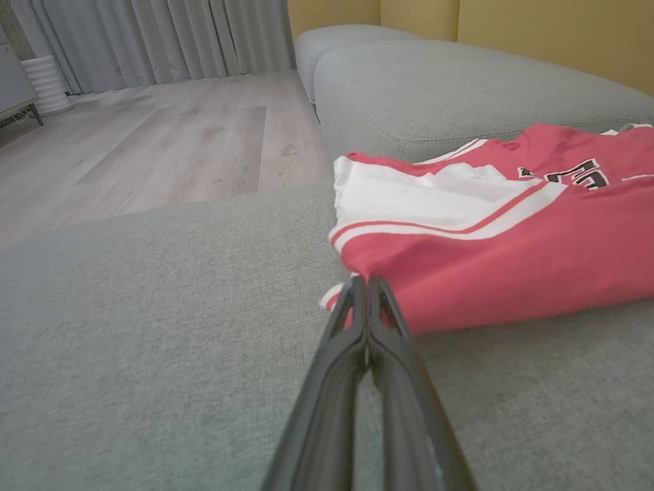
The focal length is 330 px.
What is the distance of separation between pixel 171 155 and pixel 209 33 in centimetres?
201.2

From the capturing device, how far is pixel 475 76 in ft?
1.984

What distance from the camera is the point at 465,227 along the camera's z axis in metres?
0.156

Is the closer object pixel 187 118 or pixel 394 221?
pixel 394 221

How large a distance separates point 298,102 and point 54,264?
2.013 m

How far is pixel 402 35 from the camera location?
1.525m

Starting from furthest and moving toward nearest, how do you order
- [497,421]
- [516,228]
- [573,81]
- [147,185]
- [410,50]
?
[147,185], [410,50], [573,81], [516,228], [497,421]

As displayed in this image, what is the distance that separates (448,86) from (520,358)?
576 millimetres

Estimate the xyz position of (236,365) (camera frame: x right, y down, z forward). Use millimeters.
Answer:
(-37, 50, 141)

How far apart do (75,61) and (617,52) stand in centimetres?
367.0

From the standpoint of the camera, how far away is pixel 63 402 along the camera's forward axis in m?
0.142

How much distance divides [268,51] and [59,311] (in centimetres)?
335.5

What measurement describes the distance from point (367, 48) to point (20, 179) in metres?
1.508

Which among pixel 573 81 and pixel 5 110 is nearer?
pixel 573 81

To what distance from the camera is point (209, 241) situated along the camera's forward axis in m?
0.234

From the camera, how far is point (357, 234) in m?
0.145

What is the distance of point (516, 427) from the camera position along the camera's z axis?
0.101 metres

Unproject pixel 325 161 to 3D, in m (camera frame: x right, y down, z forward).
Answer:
(-0.001, -0.317, 1.281)

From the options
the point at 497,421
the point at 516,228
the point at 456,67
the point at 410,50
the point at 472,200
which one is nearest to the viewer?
the point at 497,421

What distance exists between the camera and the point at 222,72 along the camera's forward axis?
10.118 ft

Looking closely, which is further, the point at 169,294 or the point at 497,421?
the point at 169,294

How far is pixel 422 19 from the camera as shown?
156.4 centimetres

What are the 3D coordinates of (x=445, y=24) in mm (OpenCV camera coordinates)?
(490, -923, 1357)
